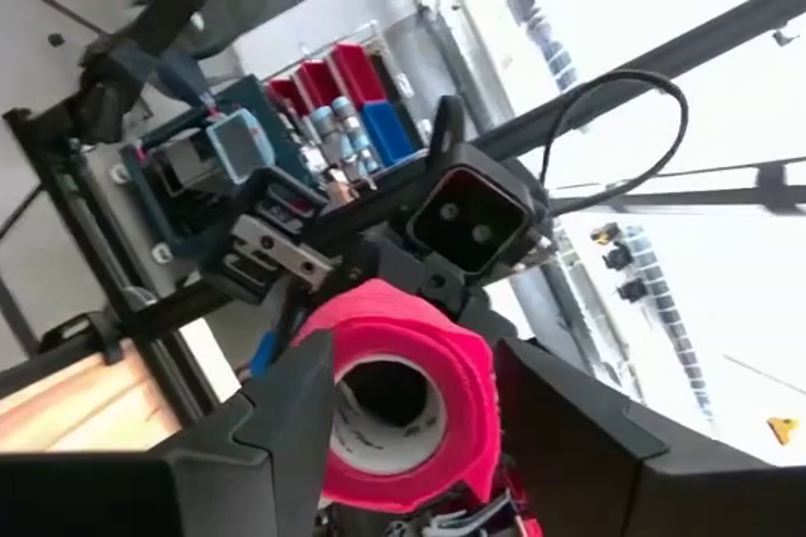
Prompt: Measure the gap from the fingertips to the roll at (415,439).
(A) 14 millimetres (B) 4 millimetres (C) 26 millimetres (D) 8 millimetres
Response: (C)

